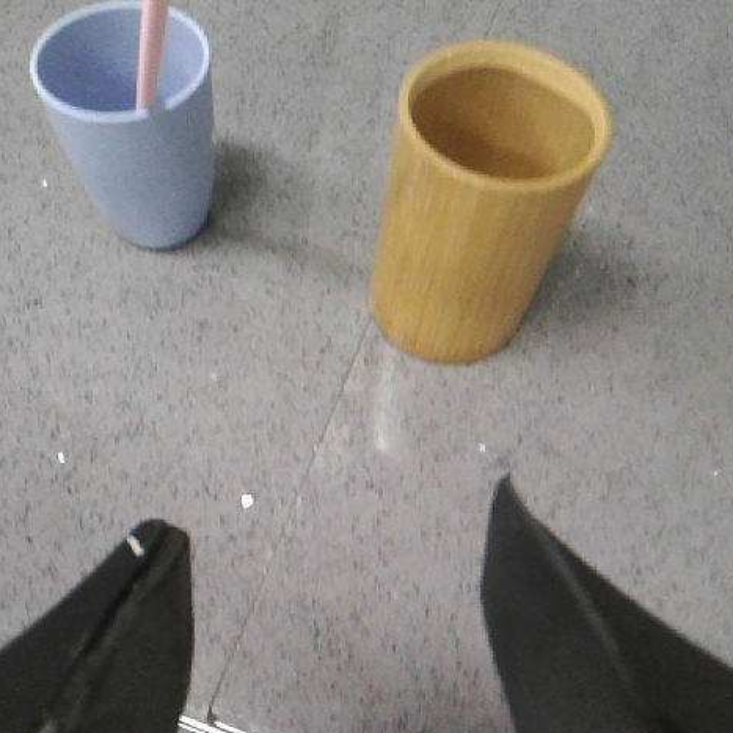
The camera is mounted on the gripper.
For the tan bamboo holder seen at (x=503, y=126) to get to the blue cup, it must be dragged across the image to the left.
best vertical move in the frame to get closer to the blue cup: up
